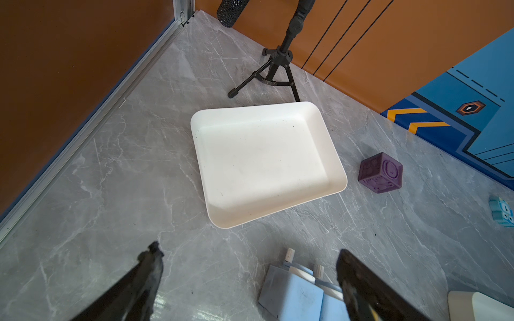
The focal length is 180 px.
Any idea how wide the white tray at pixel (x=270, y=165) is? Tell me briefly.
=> I'd put it at 193 mm.
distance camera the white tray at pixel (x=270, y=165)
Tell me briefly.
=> Approximately 357 mm.
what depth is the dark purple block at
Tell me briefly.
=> Somewhere near 369 mm.
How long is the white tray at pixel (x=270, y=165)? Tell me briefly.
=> About 271 mm.
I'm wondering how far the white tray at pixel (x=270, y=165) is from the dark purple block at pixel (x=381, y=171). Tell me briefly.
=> They're about 230 mm apart.
